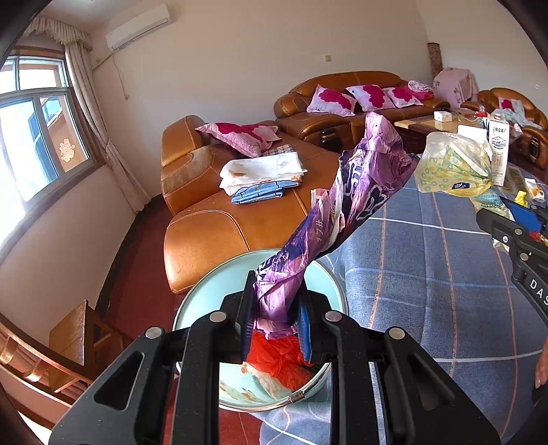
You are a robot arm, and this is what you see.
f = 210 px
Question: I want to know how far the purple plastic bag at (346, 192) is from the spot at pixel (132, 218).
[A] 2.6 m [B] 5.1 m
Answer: A

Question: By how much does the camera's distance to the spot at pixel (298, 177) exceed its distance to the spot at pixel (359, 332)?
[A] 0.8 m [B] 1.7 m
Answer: A

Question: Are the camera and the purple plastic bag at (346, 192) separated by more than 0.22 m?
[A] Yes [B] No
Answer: B

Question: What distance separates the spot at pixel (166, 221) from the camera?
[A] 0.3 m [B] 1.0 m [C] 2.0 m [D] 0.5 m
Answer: C

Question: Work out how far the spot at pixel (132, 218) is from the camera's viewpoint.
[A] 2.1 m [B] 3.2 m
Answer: A

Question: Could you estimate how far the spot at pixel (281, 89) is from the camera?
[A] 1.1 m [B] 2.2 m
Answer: B

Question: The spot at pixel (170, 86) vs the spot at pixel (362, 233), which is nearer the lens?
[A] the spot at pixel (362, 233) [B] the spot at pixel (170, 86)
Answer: A

